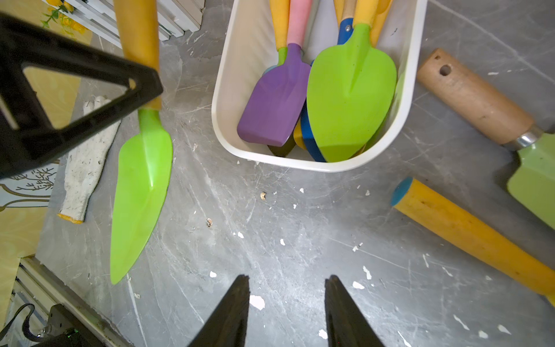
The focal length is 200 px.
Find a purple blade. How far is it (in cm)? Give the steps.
Pixel: (278, 97)
Edge pixels: (258, 143), (300, 48)
Apparent size = sqrt((300 - 258)^2 + (143 - 48)^2) = 104 px
Real size: about 10.0 cm
Depth = focal length * real size / apparent size = 200 * 10.0 / 104 = 19.2 cm
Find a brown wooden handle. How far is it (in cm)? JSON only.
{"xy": [496, 116], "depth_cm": 13.5}
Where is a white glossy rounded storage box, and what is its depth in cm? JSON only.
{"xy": [249, 54], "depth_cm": 21.3}
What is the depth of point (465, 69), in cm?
13.8
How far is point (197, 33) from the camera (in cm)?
31.5
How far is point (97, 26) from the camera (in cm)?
33.8
